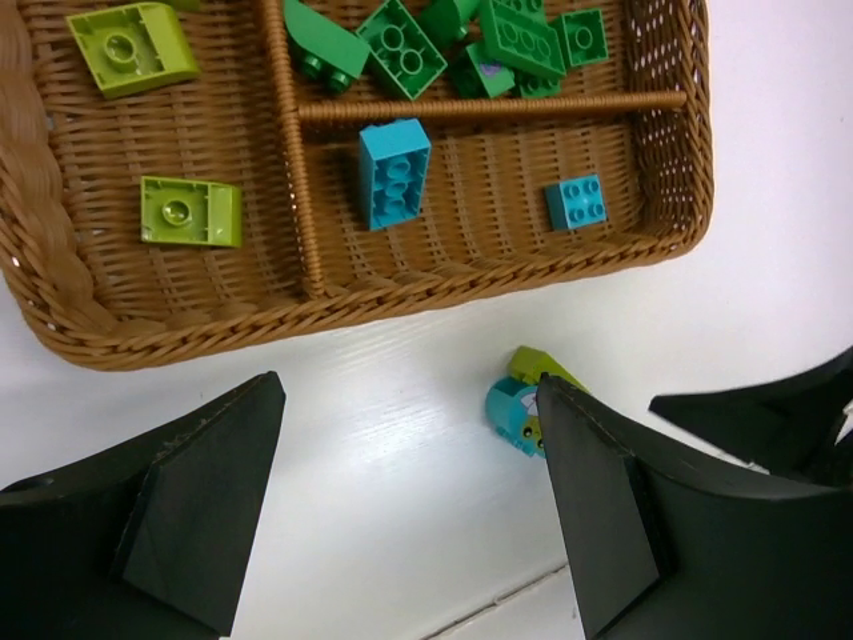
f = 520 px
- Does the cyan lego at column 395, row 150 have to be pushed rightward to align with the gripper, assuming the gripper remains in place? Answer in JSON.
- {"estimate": true}
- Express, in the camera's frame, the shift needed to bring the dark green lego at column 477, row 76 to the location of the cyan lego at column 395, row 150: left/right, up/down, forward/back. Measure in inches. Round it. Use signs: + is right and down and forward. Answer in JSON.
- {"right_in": -2, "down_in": 2, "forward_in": -2}
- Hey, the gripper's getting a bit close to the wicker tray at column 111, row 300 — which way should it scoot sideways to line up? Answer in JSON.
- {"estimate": "left"}
